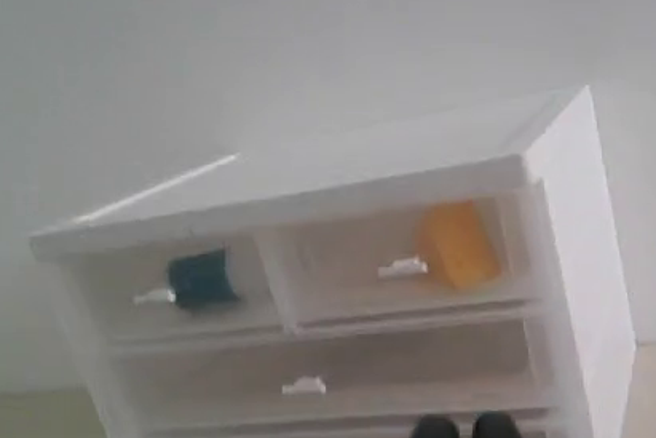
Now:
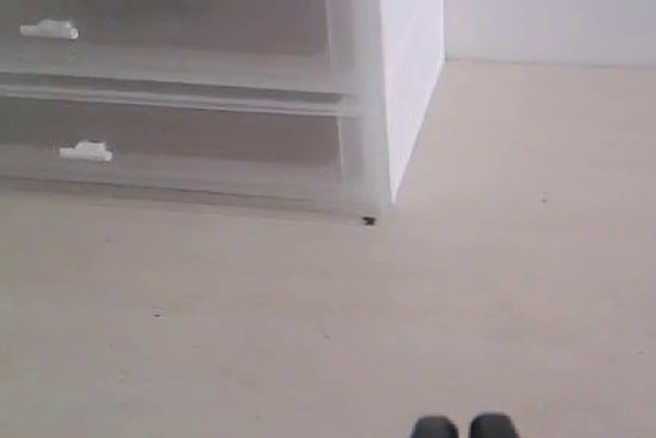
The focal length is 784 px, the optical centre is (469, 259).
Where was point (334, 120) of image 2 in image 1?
[543, 435]
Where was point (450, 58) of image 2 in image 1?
[642, 343]
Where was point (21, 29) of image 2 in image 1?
[282, 389]
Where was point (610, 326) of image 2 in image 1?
out of view
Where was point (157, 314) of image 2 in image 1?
out of view
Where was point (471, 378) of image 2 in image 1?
out of view
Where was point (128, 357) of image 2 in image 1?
out of view
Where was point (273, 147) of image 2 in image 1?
out of view
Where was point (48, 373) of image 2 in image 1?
out of view
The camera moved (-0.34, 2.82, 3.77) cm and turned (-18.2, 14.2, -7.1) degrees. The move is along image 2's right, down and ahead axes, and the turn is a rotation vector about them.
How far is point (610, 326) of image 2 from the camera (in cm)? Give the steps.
In image 1: out of view, so can't triangulate
Estimated depth ≈ 40.5 cm
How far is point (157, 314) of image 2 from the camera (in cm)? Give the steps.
In image 1: out of view, so can't triangulate
Estimated depth ≈ 40.7 cm
